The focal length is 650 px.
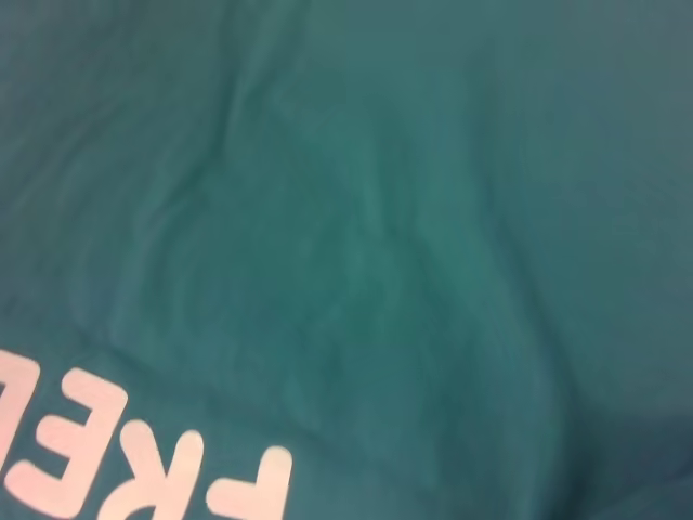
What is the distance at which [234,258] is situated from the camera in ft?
0.94

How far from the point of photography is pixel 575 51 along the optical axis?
319 mm

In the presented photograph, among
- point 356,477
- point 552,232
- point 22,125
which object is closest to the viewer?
point 356,477

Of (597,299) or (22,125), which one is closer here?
(597,299)

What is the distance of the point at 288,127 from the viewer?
1.034 feet

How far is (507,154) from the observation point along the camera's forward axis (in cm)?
29.8

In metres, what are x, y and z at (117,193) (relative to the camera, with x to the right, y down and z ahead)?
(-0.109, -0.033, 0.307)

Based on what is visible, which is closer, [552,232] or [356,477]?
[356,477]

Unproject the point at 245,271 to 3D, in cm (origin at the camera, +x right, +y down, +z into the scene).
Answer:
(-4.7, 0.3, 28.5)

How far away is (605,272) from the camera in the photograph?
0.27 m

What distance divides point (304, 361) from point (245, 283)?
0.04 meters

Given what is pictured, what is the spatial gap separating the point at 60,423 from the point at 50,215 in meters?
0.10

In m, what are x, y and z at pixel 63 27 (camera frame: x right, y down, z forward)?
(-0.154, -0.126, 0.354)

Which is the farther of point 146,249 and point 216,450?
point 146,249

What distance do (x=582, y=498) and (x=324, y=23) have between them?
0.825ft

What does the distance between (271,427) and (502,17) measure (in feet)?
0.75

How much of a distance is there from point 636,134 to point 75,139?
263 mm

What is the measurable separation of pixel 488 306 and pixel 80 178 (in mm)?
198

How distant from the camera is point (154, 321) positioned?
0.28 meters

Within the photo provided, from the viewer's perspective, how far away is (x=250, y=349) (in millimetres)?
270

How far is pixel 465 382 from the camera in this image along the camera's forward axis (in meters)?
0.26

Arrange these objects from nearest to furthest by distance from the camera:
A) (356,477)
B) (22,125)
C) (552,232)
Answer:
(356,477), (552,232), (22,125)

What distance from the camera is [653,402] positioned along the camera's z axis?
0.808 ft
